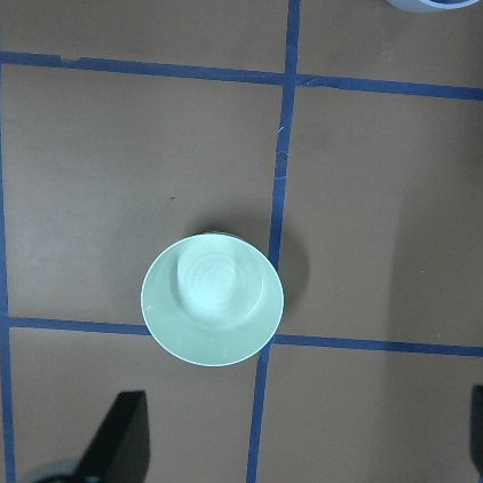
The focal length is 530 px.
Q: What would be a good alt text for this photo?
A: A pale green bowl sits on a grey surface marked with a grid of blue lines.
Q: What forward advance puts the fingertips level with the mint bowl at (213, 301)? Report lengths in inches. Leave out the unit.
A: 12.8
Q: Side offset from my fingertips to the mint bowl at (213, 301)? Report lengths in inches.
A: left: 2.4
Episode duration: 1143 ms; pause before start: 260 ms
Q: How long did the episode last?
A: The episode lasted 1143 ms.
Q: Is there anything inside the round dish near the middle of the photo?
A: No, it's empty
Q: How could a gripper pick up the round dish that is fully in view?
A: Pinch it gently by the rim
